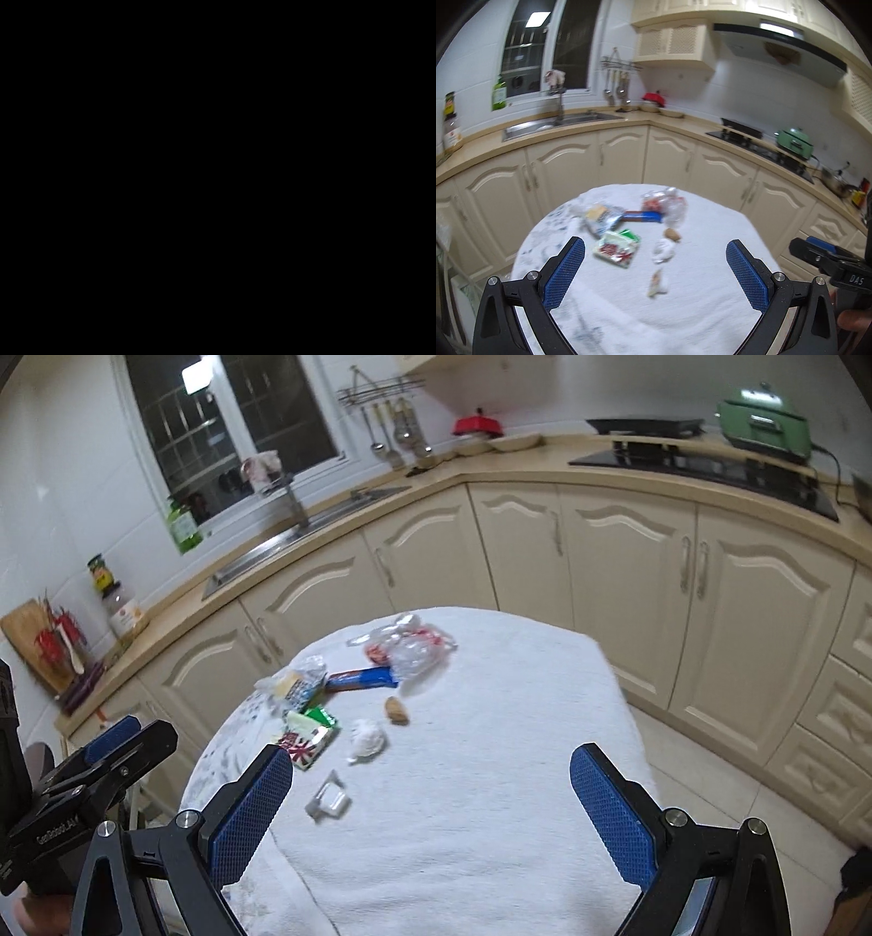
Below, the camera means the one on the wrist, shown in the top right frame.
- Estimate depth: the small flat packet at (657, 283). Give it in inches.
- 10.8in
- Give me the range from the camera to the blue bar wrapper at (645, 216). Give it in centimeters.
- 40.8cm
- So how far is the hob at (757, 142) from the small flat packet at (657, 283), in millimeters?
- 1073mm
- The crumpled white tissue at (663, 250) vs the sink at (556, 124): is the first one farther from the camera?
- nope
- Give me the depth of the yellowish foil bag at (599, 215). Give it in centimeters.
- 38.7cm
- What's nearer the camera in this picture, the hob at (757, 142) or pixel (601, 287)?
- pixel (601, 287)
